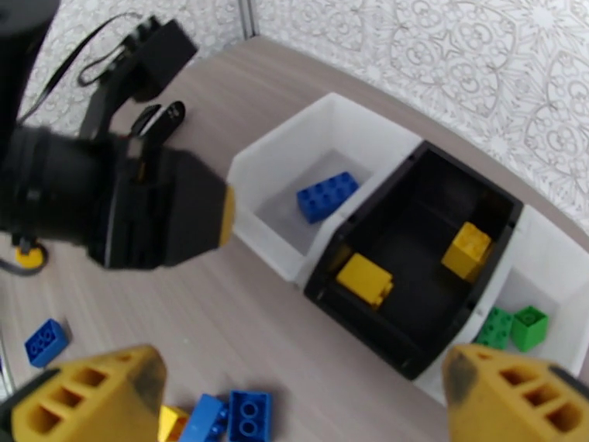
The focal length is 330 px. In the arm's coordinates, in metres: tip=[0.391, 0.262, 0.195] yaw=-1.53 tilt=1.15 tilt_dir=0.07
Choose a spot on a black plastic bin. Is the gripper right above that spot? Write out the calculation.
Black plastic bin: at (465, 174)
Going straight down, the gripper lands at: (323, 403)
Offset right in the image: about 0.140 m
Offset up in the image: about 0.178 m
Image right, in the arm's axes = (cos(yaw), sin(yaw)) = (cos(-1.53), sin(-1.53)) = (0.041, -0.999)
Image up, in the arm's axes = (-sin(yaw), cos(yaw)) = (0.999, 0.041)
Move = offset right * image right + offset up * image up = 0.140 * (0.041, -0.999) + 0.178 * (0.999, 0.041) = (0.184, -0.133) m
Goal = tip + move = (0.391, 0.262) + (0.184, -0.133) = (0.575, 0.129) m
Distance to move = sqrt(0.184^2 + (-0.133)^2) = 0.227 m
Lined up (within 0.02 m)? 0.227 >= 0.02, so no
